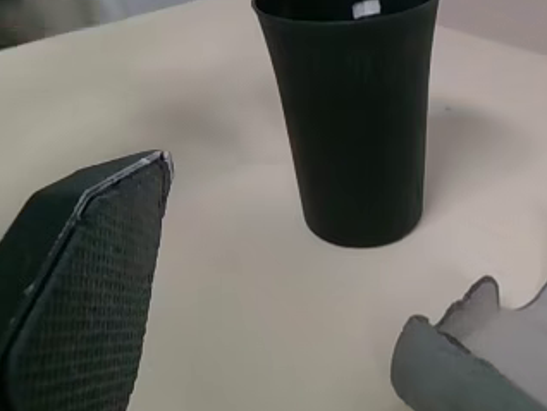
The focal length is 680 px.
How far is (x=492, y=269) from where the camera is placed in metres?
0.295

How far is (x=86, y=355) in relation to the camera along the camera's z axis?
0.074 m

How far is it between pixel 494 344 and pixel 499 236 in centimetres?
7.1

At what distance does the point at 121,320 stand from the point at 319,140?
21.5 centimetres

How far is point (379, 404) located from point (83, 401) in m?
0.187

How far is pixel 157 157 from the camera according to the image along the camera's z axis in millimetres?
97

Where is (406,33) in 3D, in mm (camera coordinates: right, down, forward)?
(53, -68, 263)

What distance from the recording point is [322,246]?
1.073 feet

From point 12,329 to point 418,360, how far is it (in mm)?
179

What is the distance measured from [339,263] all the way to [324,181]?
1.56 inches

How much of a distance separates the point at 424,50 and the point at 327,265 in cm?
10.6

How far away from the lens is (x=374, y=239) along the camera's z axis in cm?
31.7

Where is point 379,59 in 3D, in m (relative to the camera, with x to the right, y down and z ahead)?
(0.042, -0.058, 0.263)

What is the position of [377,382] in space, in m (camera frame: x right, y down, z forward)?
(0.039, 0.064, 0.253)

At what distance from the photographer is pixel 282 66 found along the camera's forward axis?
280mm

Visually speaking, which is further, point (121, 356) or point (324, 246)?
point (324, 246)

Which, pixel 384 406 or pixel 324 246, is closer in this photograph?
pixel 384 406

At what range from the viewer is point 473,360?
207mm

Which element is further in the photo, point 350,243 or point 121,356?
point 350,243

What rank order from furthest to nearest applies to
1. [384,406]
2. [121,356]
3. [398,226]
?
[398,226] → [384,406] → [121,356]

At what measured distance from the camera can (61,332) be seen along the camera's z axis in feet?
0.226

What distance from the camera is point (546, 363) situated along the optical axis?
0.246 m

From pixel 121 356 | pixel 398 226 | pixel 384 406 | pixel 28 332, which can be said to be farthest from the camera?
pixel 398 226
